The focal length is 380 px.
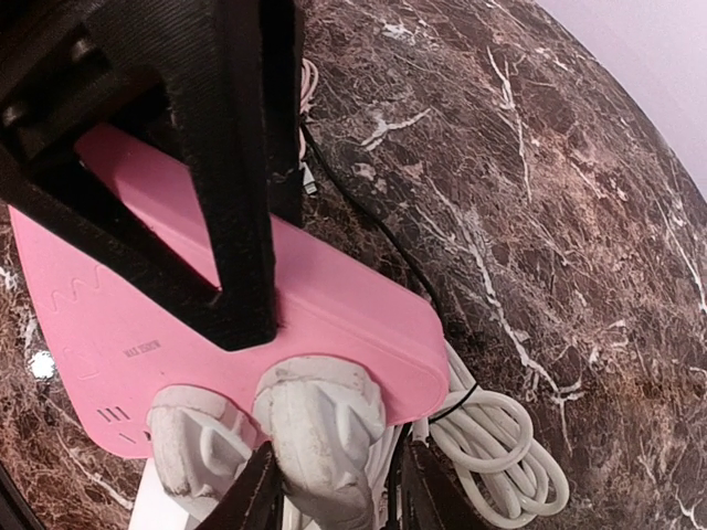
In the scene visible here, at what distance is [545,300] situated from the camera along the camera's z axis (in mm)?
248

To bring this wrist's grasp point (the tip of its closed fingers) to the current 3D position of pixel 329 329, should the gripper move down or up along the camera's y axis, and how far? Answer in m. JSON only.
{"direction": "up", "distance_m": 0.037}

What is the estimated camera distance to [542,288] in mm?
251

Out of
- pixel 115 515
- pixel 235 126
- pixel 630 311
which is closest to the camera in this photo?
pixel 235 126

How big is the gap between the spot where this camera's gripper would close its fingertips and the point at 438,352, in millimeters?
38

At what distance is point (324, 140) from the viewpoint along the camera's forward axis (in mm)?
253

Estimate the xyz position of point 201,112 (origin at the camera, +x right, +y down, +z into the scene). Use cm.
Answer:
(-2.0, -2.2, 4.9)

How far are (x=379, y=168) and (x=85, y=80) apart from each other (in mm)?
221

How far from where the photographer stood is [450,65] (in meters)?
0.294

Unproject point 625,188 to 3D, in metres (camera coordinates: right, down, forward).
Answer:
(0.279, -0.077, 0.296)

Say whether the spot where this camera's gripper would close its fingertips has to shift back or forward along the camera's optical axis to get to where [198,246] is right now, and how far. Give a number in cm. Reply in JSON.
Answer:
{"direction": "back", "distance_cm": 1.7}

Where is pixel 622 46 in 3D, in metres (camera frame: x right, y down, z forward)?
(0.356, -0.279, 0.334)

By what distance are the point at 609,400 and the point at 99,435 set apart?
33.3 centimetres

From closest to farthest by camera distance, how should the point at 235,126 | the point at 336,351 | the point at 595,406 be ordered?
the point at 235,126 → the point at 336,351 → the point at 595,406

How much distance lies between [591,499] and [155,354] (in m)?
0.318

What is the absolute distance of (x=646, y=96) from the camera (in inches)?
13.74

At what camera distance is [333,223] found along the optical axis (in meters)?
0.238

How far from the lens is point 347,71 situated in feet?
0.898

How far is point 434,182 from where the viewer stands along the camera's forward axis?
0.845 ft

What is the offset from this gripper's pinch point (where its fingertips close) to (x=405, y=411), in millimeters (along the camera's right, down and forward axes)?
(17, -12, 5)

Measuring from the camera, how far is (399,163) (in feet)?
0.844

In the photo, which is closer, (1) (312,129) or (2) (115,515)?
(2) (115,515)

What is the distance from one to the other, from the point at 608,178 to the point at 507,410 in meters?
0.262

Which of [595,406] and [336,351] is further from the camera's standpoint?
[595,406]

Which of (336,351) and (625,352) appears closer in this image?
(336,351)

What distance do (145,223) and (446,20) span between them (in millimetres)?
367
